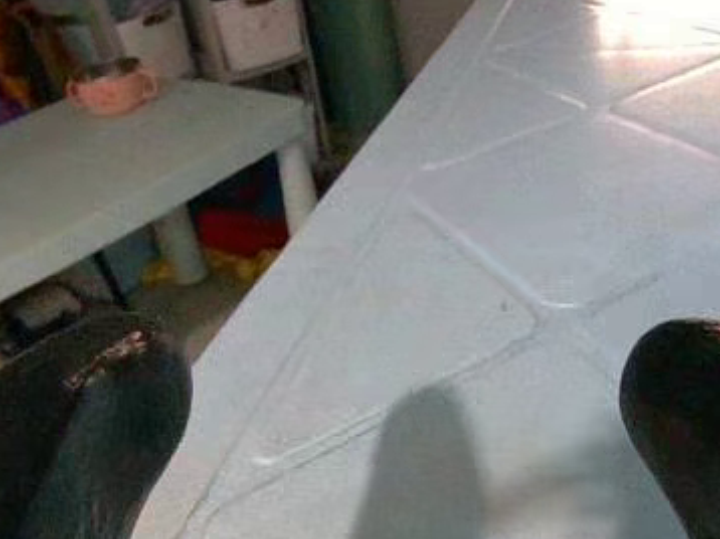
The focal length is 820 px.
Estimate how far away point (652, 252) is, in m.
0.239
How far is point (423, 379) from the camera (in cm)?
20.7
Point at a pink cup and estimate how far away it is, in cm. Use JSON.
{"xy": [117, 87], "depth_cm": 118.6}
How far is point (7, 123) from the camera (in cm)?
126.5
